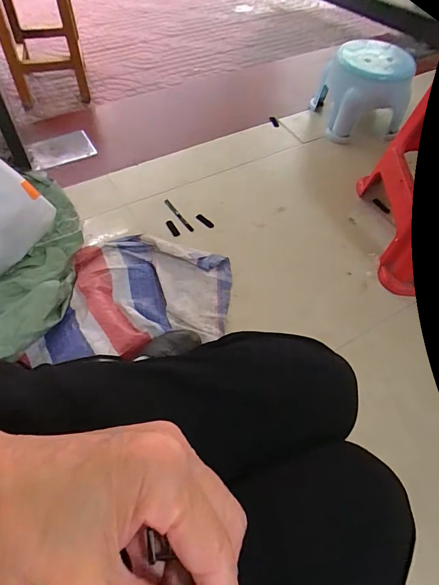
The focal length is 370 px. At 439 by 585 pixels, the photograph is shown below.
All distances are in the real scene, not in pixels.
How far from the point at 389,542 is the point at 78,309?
65.6 cm

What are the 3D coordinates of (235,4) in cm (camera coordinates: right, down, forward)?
(8.5, -156.4, 201.8)

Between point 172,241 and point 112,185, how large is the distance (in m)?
0.26

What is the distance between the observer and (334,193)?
3.420 feet

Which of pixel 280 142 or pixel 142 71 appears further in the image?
pixel 142 71

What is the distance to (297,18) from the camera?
184.8 centimetres

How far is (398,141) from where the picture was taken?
94.2 cm

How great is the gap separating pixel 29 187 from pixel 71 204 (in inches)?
5.95

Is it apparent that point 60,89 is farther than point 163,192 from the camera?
Yes

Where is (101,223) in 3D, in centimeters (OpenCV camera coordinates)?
(-29.5, -17.2, 93.0)

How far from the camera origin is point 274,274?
882 millimetres

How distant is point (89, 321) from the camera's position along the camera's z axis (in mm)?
727

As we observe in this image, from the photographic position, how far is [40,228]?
30.53 inches

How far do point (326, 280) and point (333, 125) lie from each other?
62.1cm

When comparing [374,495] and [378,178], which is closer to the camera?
[374,495]

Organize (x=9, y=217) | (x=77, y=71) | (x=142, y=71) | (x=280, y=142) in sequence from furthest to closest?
(x=142, y=71)
(x=280, y=142)
(x=77, y=71)
(x=9, y=217)

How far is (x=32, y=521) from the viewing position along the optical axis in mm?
127

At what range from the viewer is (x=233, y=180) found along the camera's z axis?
1.06 metres

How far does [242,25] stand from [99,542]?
2.20 metres

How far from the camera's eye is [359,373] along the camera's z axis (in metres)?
0.77

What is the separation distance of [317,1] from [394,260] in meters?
1.70

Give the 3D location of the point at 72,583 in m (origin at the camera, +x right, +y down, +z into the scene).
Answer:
(-0.049, 0.097, 0.125)

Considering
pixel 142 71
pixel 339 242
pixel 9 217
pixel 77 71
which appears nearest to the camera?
pixel 9 217
